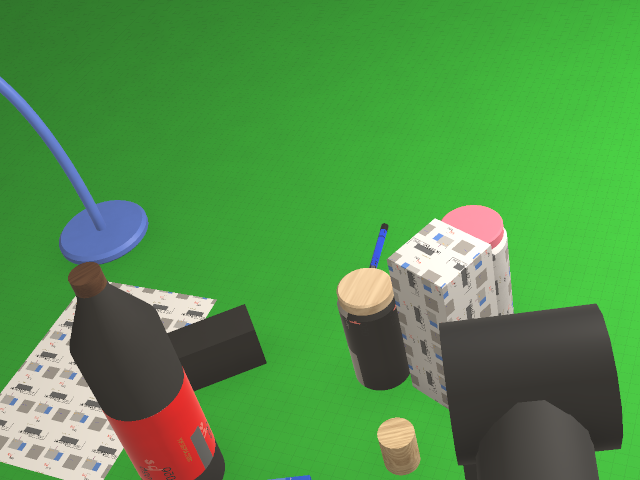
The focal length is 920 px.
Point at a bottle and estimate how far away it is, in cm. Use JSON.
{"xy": [140, 381], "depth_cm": 84.9}
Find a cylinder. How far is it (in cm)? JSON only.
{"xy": [399, 446], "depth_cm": 92.7}
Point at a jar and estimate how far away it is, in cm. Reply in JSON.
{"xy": [372, 328], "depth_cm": 96.9}
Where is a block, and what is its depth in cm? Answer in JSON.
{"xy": [218, 347], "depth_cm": 106.9}
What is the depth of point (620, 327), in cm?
104.4
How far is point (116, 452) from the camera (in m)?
1.054
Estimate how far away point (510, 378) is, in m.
0.538
